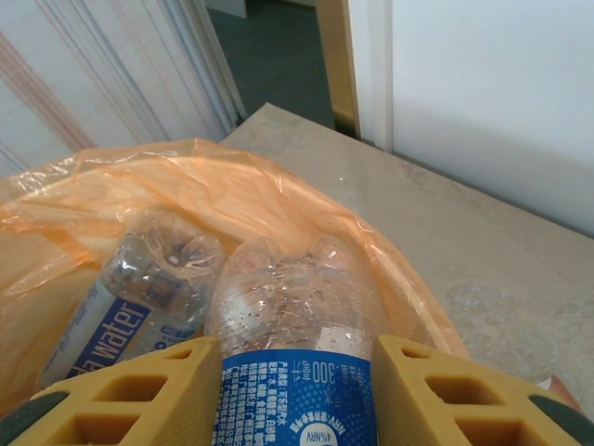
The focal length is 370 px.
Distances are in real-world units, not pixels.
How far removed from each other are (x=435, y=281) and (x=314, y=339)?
0.361 meters

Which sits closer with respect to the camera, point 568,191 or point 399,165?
point 568,191

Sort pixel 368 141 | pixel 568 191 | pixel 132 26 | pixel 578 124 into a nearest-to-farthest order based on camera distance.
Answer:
pixel 578 124
pixel 568 191
pixel 132 26
pixel 368 141

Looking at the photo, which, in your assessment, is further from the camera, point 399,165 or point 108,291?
point 399,165

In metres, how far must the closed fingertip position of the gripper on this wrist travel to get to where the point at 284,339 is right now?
0.005

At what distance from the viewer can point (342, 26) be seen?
0.468m

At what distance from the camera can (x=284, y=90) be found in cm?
207.4

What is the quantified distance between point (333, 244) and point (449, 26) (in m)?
0.368

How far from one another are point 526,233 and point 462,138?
14.0cm

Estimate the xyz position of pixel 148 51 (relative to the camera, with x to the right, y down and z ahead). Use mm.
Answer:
(-219, -253, 544)

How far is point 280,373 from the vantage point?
0.087m

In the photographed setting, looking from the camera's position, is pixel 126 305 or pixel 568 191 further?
pixel 568 191

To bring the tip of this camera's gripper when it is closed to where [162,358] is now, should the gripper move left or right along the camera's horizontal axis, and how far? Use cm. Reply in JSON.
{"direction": "left", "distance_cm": 2.9}

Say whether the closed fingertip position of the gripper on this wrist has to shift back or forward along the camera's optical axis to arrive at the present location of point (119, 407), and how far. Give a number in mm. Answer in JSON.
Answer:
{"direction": "back", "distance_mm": 34}

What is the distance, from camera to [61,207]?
181 mm

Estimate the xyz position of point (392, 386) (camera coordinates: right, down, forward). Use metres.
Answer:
(0.020, 0.035, 0.076)

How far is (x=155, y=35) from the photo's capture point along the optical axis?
539mm

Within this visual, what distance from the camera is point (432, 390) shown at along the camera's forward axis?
2.76 inches

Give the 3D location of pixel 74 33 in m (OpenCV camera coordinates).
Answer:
(-0.285, -0.242, 0.469)

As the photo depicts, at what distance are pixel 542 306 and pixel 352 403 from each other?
0.382m

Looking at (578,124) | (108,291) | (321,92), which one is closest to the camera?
(108,291)

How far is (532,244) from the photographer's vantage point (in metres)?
0.418

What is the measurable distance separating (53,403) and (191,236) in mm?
134

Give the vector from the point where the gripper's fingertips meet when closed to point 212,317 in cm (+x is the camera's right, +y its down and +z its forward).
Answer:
(-2.6, -0.4, 1.9)

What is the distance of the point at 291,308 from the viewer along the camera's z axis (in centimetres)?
10.1

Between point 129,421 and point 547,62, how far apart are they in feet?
1.389

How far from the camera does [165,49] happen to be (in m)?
0.560
